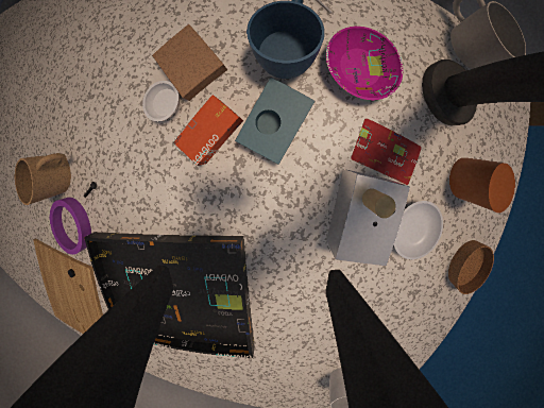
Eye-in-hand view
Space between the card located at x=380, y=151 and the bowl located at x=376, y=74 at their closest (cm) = 2.8 centimetres
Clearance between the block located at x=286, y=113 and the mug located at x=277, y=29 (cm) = 0.6 centimetres
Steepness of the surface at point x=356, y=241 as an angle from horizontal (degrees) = 0°
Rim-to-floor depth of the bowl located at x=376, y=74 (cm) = 2.2 centimetres
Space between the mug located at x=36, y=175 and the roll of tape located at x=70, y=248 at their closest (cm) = 0.9 centimetres
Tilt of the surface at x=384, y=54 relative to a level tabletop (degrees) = 47°
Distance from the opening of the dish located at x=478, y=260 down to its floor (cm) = 2.3 centimetres
